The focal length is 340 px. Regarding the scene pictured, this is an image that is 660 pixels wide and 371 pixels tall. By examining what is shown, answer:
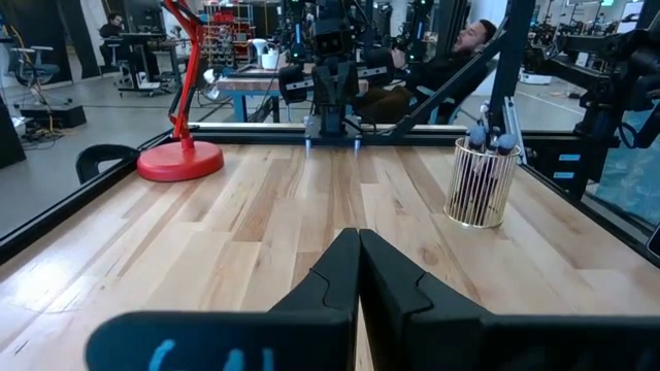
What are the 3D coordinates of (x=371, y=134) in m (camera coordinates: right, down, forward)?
(0.087, -0.122, 0.747)

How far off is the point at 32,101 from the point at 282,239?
4563 mm

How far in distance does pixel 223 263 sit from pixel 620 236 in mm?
492

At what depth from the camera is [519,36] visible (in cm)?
63.9

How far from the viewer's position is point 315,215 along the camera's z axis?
1.531 ft

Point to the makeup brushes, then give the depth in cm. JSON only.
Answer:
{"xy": [485, 144], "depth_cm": 40.2}

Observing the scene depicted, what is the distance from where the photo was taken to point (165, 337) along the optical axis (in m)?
0.034

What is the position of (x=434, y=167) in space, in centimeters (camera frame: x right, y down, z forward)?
(19.4, -4.1, 63.5)

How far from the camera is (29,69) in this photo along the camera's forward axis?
3.593m

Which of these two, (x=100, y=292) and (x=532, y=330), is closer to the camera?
(x=532, y=330)

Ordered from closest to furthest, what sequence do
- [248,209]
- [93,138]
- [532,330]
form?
[532,330]
[248,209]
[93,138]

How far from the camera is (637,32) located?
0.648 m

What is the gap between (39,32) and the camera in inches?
144.69

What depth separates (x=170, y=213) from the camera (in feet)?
1.532

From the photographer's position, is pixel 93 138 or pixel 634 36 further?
pixel 93 138

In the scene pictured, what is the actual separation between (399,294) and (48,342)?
0.340 metres

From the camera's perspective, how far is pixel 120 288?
0.332 m

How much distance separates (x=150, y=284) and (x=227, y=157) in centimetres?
37.5
